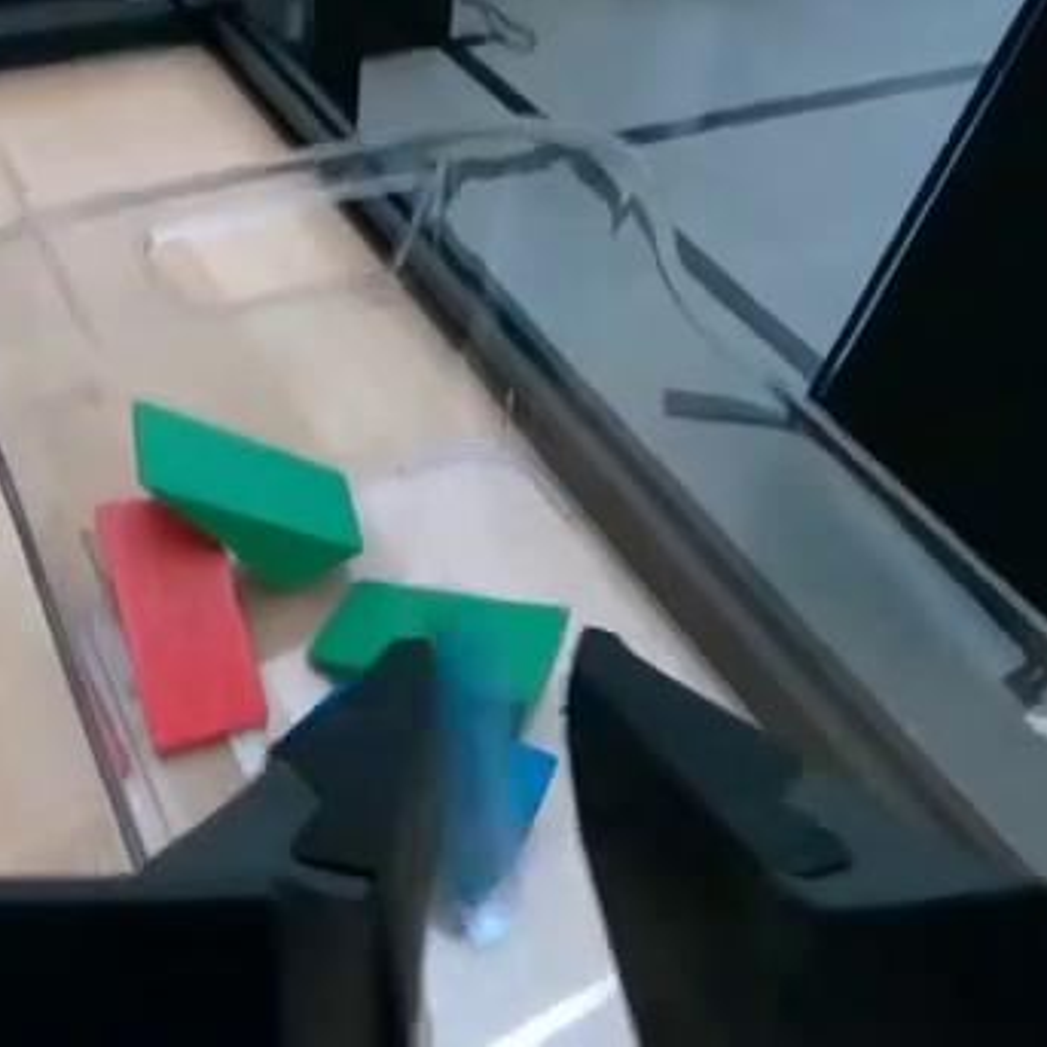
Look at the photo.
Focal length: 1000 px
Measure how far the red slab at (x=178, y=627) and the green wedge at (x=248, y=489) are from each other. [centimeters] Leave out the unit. 4.0
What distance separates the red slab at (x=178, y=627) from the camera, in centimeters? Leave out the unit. 25.5
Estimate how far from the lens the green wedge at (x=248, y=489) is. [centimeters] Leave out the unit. 25.9
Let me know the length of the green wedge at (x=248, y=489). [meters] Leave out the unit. 0.064
